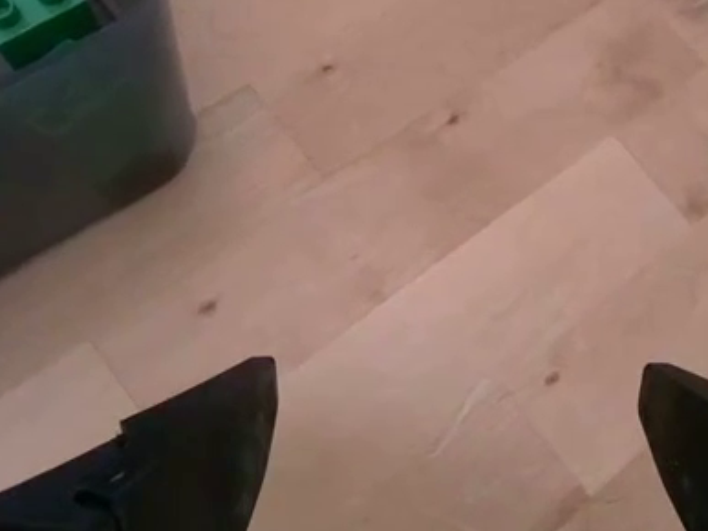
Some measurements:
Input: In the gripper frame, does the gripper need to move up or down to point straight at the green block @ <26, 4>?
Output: up
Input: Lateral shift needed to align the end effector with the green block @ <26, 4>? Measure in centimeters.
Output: 13.1 cm to the left
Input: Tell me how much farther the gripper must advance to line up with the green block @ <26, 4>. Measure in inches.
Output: 4.3 in
